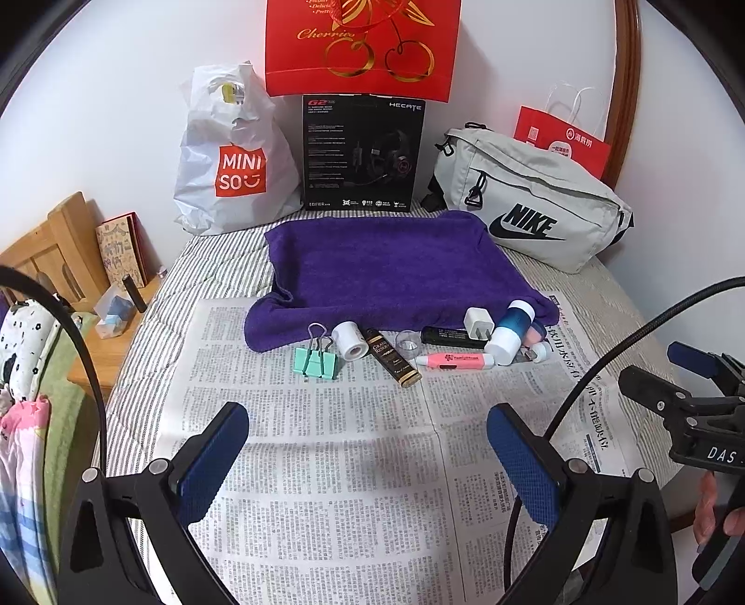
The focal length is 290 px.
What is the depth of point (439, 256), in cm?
43.5
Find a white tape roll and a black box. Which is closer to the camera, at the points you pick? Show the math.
White tape roll: at (353, 347), depth ~ 28.3 cm
Black box: at (361, 141), depth ~ 43.0 cm
Comparison: 28.3 < 43.0
Closer: white tape roll
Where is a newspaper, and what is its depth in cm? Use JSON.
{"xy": [363, 488], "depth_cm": 20.4}
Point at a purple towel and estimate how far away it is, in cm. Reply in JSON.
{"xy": [376, 272], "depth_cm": 39.6}
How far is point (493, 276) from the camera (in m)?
0.41
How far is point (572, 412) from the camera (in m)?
0.25
